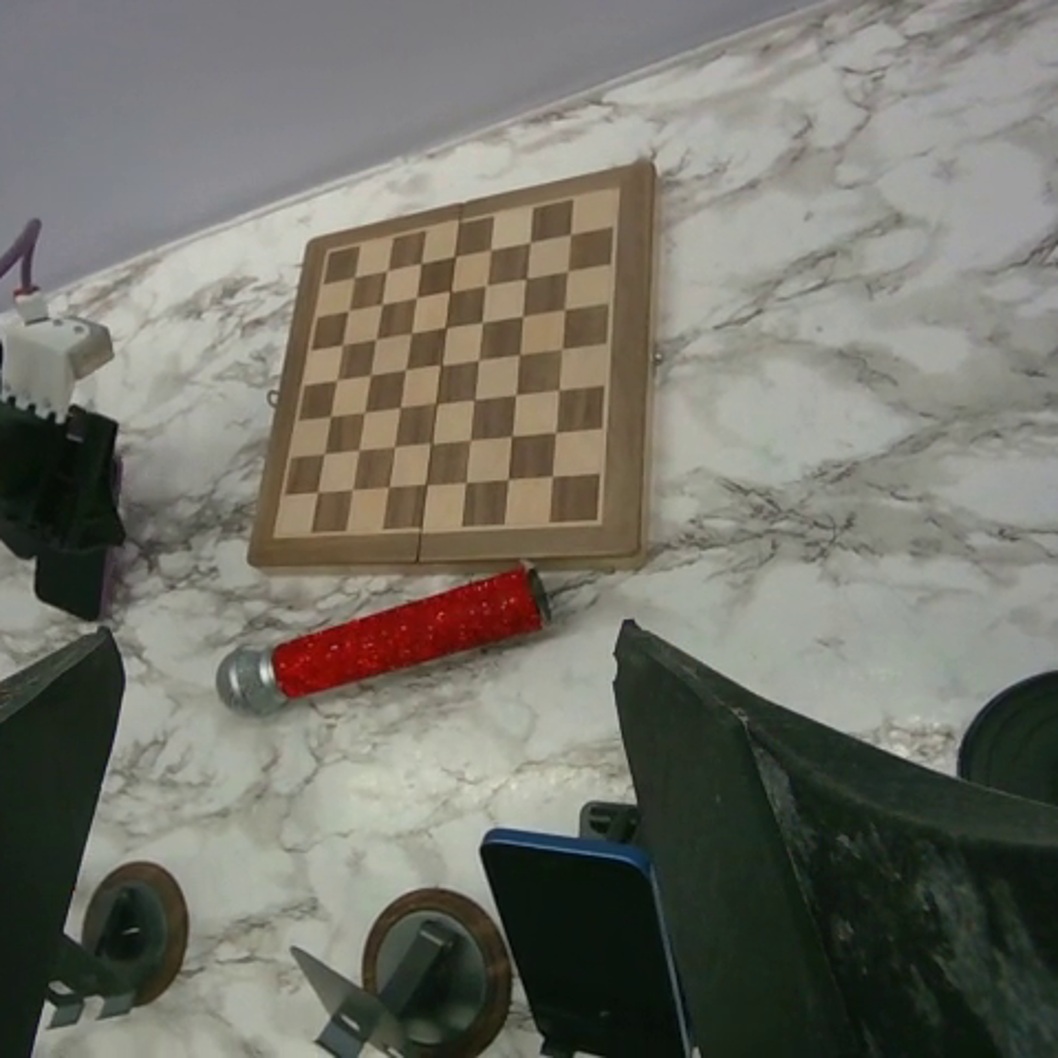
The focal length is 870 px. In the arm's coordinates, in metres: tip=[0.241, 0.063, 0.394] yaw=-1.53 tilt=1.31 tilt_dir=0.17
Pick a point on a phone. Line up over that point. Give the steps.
Phone: pixel (578, 898)
Spot straight below the gripper: (716, 821)
Error right in the picture ≈ -0.039 m
Error up in the picture ≈ -0.038 m
Picture right, in the arm's axes = (cos(yaw), sin(yaw)) = (cos(-1.53), sin(-1.53)) = (0.041, -0.999)
Picture up, in the arm's axes = (-sin(yaw), cos(yaw)) = (0.999, 0.041)
Move = error right × picture right + error up × picture up = -0.039 × (0.041, -0.999) + (-0.038) × (0.999, 0.041) = (-0.040, 0.037) m
New position = tip + move = (0.241, 0.063) + (-0.040, 0.037) = (0.201, 0.100) m
Distance to move = √((-0.040)² + 0.037²) = 0.054 m
Lined up already (within 0.02 m)? 0.054 ≥ 0.02, so no
